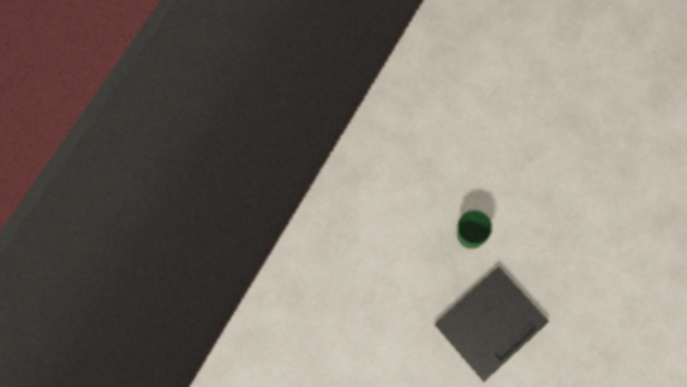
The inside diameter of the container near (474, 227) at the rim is 54 millimeters.
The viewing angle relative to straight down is 14 degrees.
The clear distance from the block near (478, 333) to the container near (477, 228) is 43 millimeters.
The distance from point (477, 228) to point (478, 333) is 177 millimeters.
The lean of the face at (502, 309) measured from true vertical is 89 degrees.
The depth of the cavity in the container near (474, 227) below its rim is 88 millimeters.
